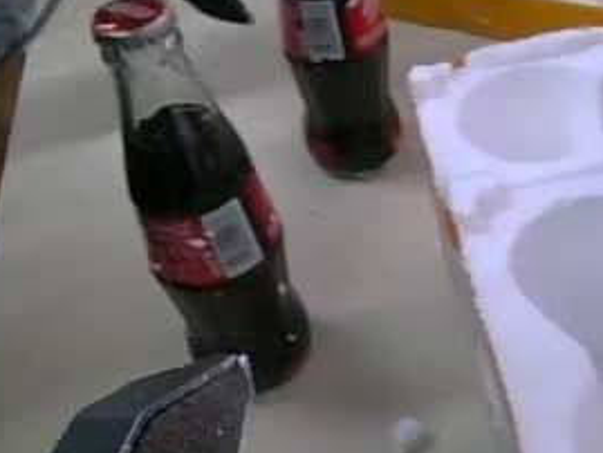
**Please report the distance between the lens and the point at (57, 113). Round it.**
0.62 metres

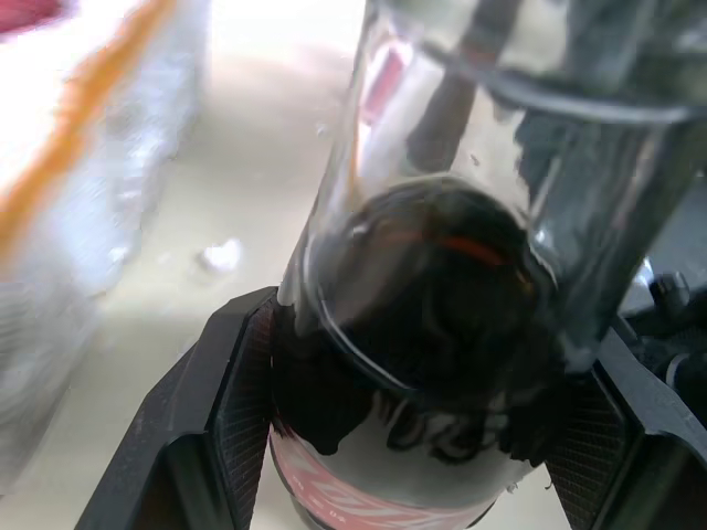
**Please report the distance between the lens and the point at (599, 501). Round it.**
0.06 metres

